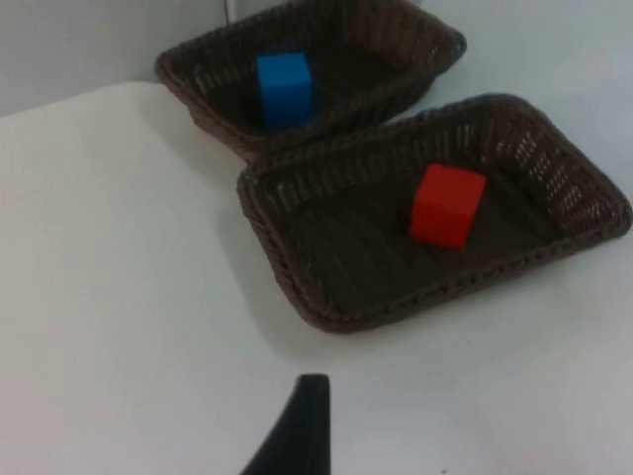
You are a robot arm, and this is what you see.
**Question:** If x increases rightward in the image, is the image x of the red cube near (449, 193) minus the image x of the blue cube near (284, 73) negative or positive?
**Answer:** Positive

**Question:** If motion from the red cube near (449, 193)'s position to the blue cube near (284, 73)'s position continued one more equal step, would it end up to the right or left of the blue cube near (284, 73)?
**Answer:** Left

